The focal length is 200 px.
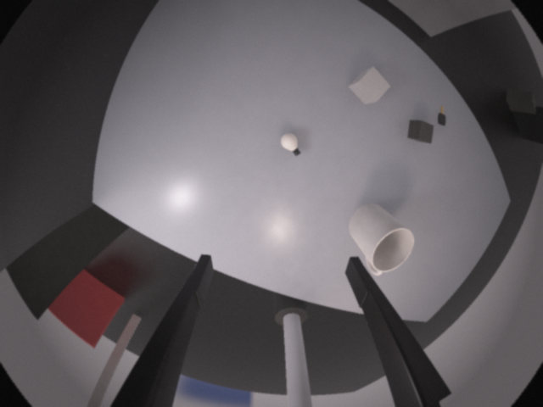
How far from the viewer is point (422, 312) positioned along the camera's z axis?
53.9cm

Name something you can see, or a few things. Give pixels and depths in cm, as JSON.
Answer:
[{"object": "key", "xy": [441, 117], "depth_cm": 28.8}, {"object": "block", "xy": [369, 86], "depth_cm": 24.4}, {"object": "bulb", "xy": [290, 143], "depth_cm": 29.8}, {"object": "mug", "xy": [373, 231], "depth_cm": 29.3}]

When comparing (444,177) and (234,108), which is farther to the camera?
(444,177)

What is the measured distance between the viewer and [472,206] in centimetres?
37.2

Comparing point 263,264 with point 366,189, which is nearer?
point 366,189

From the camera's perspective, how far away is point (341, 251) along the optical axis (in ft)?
1.33

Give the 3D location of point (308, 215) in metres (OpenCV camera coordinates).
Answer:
(0.071, 0.024, 0.372)

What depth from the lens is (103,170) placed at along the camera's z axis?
32.8cm

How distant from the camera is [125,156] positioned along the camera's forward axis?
32.1 cm

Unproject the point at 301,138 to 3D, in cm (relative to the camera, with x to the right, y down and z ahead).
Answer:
(5.2, -11.1, 32.0)

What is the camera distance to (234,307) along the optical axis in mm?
1554

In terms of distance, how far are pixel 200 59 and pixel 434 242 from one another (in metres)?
0.71

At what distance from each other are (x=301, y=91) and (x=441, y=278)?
2.432ft

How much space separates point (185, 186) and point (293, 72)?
28.5cm

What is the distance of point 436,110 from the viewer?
287 millimetres

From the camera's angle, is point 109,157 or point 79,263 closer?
point 109,157

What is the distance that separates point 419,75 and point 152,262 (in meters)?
1.89

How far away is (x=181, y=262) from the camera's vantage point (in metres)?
1.37
